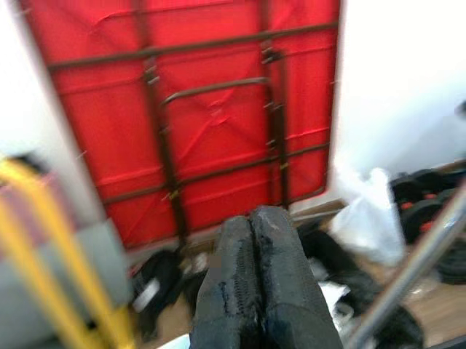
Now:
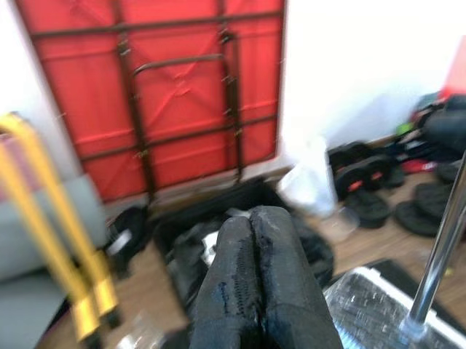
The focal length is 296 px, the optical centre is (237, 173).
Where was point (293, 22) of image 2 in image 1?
[347, 34]
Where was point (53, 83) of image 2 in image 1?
[72, 120]
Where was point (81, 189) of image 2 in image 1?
[102, 239]
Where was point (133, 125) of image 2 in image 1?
[162, 162]
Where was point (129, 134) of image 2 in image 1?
[157, 172]
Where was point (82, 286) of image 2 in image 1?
out of view
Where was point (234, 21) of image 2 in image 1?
[280, 38]
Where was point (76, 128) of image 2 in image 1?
[99, 168]
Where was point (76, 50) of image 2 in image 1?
[97, 81]
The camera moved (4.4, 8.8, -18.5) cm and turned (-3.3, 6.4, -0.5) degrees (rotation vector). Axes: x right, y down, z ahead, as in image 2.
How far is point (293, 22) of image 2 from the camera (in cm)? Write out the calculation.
In image 1: (347, 34)
Lens distortion: small
With the camera's turn undone = (347, 34) rotated by (3.3, -6.4, 0.5) degrees = (315, 19)
Shift in x = 315 - 293 = 22 px
Pixels from centre = 315 - 237 = 78 px
Depth = (focal length * move right - pixels from centre * move ahead) / shift = (296 * 4.4 - 78 * (-18.5)) / 22 = (1302.4 - (-1443)) / 22 = 2745.4 / 22 = 124.8 cm
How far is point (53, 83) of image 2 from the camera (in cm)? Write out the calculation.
In image 1: (72, 120)
Lens distortion: small
With the camera's turn undone = (72, 120) rotated by (3.3, -6.4, 0.5) degrees = (24, 96)
Shift in x = 24 - 53 = -29 px
Pixels from centre = 24 - 237 = -213 px
Depth = (focal length * move right - pixels from centre * move ahead) / shift = (296 * 4.4 - (-213) * (-18.5)) / (-29) = (1302.4 - 3940.5) / (-29) = -2638.1 / (-29) = 91.0 cm
